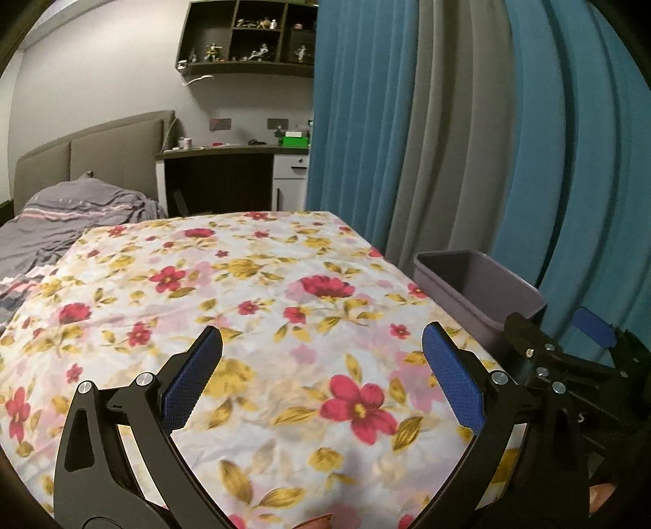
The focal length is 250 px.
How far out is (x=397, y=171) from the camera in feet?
2.126

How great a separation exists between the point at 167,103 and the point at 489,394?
2.147 metres

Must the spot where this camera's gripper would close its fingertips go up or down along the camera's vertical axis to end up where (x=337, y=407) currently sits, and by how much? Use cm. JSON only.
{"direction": "down", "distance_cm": 10.6}

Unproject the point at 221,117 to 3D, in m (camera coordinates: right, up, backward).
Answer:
(-0.777, 1.081, -1.556)

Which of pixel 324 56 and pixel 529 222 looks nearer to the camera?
pixel 529 222

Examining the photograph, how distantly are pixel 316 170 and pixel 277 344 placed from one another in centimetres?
117.3

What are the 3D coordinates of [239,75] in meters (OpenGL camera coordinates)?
(-0.640, 1.406, -1.437)

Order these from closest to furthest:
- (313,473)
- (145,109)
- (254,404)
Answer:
(313,473)
(254,404)
(145,109)

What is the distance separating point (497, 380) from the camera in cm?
6.3

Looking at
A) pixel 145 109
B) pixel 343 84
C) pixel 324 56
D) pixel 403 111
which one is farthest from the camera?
pixel 145 109

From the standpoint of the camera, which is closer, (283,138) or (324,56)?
(324,56)

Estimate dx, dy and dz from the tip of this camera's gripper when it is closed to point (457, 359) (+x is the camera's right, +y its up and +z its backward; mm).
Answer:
(52, -4, 50)

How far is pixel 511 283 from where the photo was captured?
1.372 ft

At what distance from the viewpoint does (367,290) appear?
396 millimetres

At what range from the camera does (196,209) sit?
62.23 inches

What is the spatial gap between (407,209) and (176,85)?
74.38 inches

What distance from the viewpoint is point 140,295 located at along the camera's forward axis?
309 millimetres

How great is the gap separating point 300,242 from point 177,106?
5.727ft

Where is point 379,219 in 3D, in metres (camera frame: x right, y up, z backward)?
(0.168, 0.120, -0.730)

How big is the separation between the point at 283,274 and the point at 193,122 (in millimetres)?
1767

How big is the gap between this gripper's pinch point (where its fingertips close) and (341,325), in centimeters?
19.5

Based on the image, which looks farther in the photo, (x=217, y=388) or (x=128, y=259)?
(x=128, y=259)

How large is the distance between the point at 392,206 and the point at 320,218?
0.214 m

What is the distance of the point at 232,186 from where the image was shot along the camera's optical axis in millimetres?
1548

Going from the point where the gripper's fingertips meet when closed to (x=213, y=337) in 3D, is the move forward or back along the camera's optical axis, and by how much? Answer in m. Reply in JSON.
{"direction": "back", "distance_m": 0.030}

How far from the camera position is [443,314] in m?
0.350

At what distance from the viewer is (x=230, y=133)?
164.3 cm
